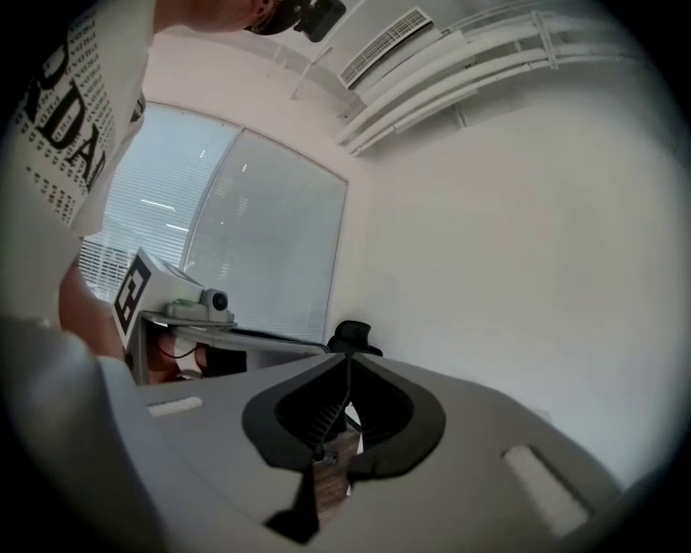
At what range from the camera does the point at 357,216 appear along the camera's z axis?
169.1cm

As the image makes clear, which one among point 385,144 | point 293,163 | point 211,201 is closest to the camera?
point 211,201

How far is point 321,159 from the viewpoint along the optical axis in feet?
4.66

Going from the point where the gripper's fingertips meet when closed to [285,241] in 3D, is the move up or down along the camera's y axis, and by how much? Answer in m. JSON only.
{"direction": "up", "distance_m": 0.315}

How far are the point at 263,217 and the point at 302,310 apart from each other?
0.81m

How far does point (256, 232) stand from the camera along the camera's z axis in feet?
3.63

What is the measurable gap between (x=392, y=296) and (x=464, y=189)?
1.01m

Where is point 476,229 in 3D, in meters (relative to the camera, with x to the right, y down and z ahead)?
(0.841, -0.290, 0.876)

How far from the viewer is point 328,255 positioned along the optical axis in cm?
147.9

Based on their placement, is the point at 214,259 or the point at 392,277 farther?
the point at 392,277

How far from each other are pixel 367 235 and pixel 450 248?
0.91 metres

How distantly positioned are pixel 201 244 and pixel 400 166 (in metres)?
1.92

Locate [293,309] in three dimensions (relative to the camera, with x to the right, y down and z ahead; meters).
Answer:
(-0.438, 0.288, 1.277)

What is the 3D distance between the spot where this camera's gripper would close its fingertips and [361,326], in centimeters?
118.7

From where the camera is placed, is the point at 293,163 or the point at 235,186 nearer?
the point at 235,186

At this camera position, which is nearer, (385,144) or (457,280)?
(457,280)

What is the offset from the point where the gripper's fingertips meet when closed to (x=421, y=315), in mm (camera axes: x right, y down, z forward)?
(545, 248, 991)

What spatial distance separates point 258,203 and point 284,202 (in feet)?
0.69

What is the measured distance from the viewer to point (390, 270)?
1.41m

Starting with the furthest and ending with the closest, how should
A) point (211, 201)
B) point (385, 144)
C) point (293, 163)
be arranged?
1. point (385, 144)
2. point (293, 163)
3. point (211, 201)

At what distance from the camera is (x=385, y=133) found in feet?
4.28

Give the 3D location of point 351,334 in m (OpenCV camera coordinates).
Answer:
(0.036, 0.488, 1.275)

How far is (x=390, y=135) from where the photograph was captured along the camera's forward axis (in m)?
1.71

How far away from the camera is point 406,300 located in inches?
48.18

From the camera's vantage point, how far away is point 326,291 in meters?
1.46

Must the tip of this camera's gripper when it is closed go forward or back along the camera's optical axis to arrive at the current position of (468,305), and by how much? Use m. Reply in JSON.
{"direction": "forward", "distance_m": 0.752}

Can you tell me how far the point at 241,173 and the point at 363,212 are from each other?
4.050ft
